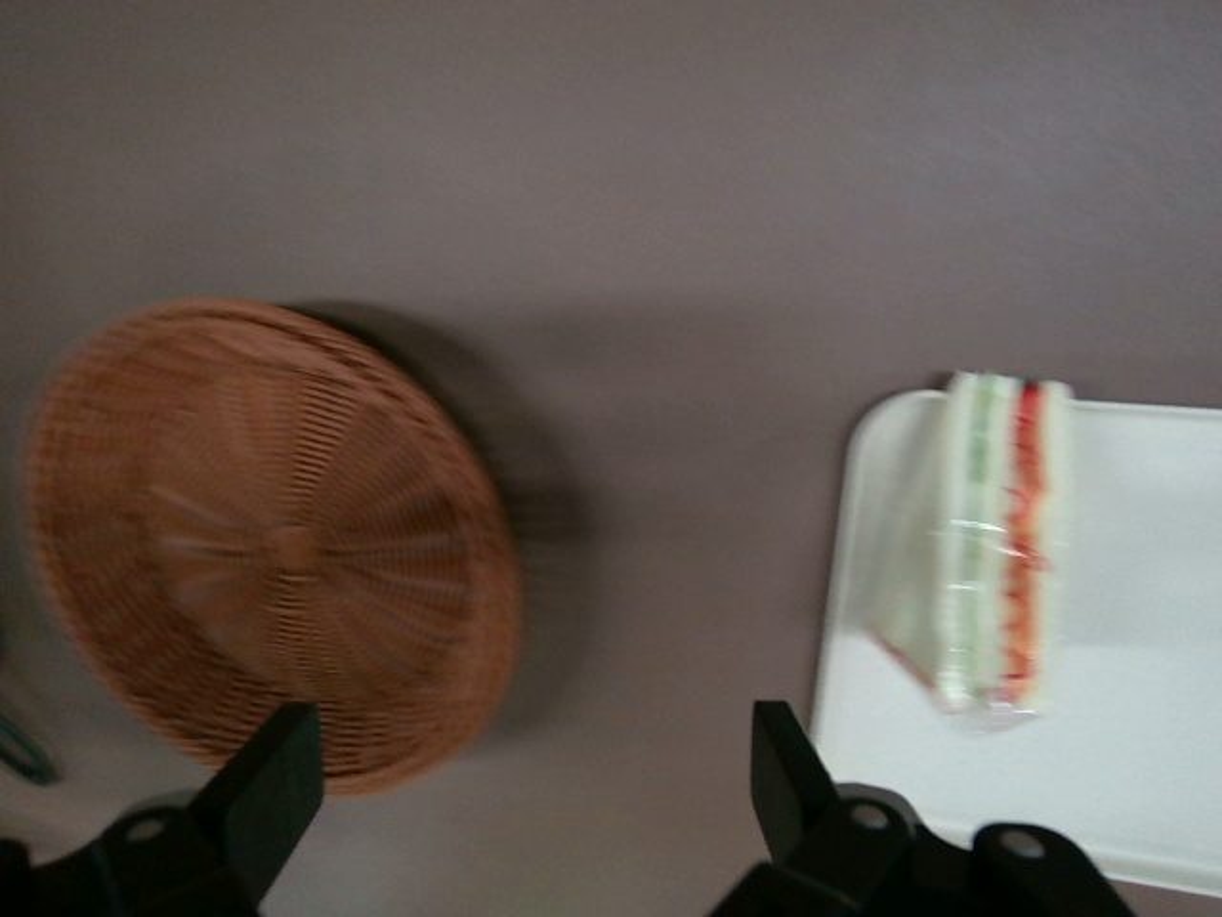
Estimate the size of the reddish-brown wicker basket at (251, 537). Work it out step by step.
Physical size ≈ 28.6 cm
Edge pixels: (124, 319), (423, 769)
Size in the image = √((423 - 124)² + (769 - 319)²) = 540 px
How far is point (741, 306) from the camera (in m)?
0.361
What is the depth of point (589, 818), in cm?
47.7
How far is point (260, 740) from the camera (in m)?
0.127
